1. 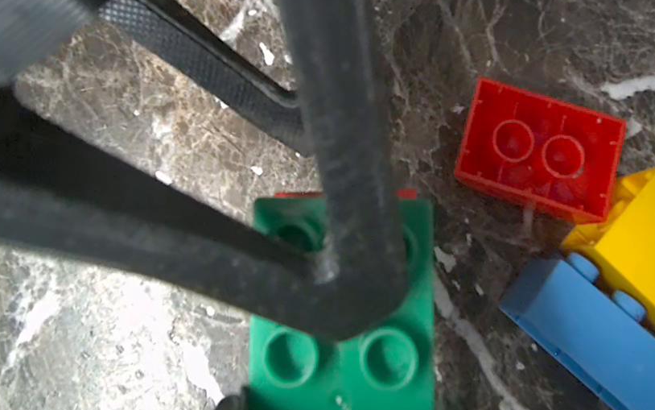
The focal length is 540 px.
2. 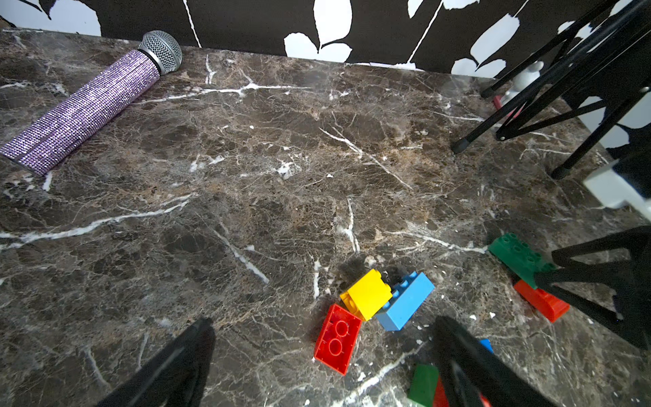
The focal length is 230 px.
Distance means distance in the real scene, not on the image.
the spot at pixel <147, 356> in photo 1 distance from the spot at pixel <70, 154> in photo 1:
14 centimetres
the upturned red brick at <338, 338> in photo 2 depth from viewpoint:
22 centimetres
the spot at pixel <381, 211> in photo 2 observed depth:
32 centimetres
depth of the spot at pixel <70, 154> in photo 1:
7 centimetres
